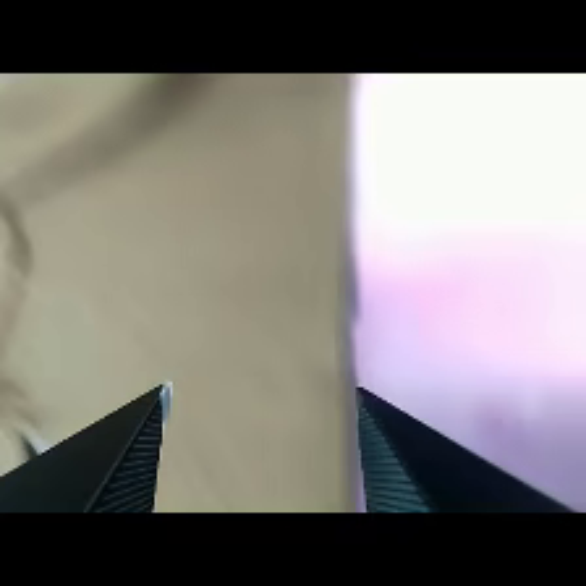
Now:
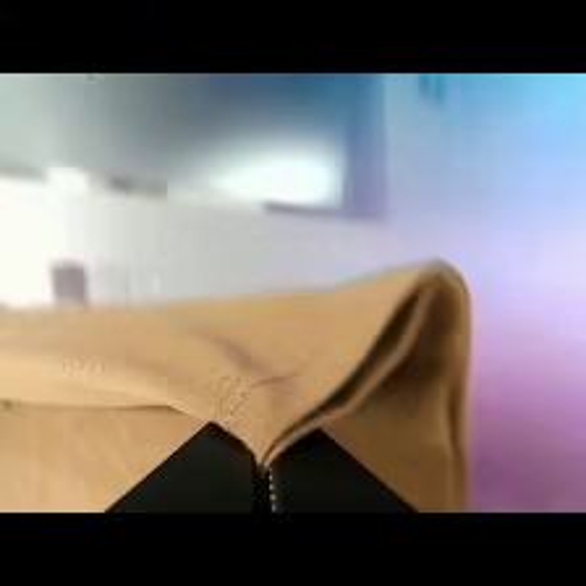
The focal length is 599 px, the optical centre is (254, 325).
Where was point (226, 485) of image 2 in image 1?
on the gripper
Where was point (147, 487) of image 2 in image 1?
on the gripper
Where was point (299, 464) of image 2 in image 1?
on the gripper
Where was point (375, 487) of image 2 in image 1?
on the gripper
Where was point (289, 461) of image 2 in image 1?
on the gripper
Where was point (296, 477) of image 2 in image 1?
on the gripper
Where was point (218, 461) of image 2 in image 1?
on the gripper
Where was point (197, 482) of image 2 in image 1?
on the gripper
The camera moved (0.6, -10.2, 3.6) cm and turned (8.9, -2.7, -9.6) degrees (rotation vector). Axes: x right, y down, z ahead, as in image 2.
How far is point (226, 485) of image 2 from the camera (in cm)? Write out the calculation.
Same point in image 1: it moves with the camera, so can't triangulate
Estimated depth ≈ 13.0 cm
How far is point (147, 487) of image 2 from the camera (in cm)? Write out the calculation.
Same point in image 1: it moves with the camera, so can't triangulate
Estimated depth ≈ 12.8 cm
